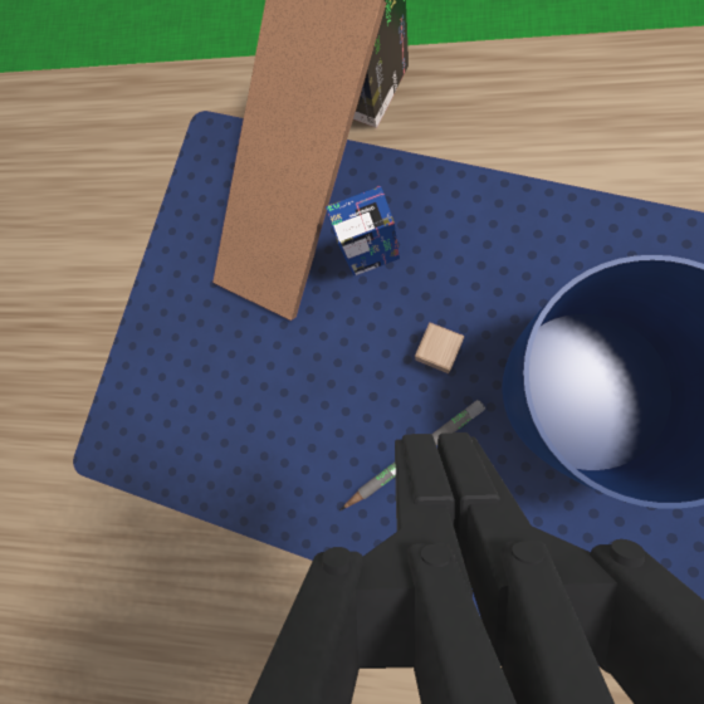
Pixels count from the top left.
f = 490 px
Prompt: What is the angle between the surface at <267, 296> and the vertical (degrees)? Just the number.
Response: 58

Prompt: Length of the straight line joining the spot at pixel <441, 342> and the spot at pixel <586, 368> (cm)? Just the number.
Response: 9.9

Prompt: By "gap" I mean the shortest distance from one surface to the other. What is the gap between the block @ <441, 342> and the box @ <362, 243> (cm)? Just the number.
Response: 5.6

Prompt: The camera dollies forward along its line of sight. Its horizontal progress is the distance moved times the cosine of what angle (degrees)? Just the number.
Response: 79

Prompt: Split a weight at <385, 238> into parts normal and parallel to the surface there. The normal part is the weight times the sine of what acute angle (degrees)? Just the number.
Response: 0

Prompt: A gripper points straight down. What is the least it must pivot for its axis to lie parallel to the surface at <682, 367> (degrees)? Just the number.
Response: 5

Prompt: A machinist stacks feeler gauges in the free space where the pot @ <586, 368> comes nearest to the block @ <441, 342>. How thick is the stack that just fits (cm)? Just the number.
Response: 3.1

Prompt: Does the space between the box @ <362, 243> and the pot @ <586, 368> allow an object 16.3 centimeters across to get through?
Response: no

